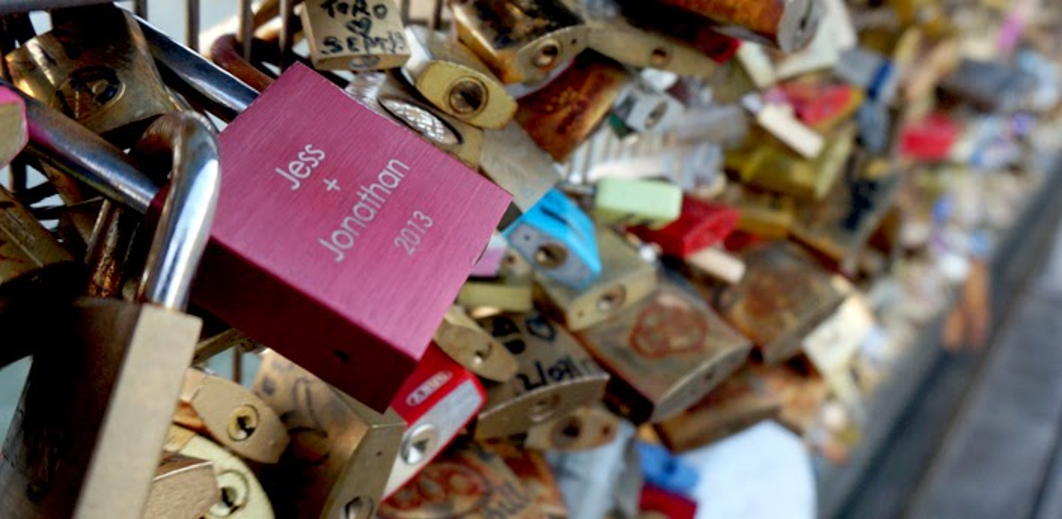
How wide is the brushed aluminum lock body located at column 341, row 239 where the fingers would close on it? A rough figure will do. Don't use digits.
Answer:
Five centimetres
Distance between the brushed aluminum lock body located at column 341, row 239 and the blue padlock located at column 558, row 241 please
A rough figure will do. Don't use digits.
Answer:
Eleven centimetres
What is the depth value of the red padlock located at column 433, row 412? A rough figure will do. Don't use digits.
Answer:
Thirty-four centimetres
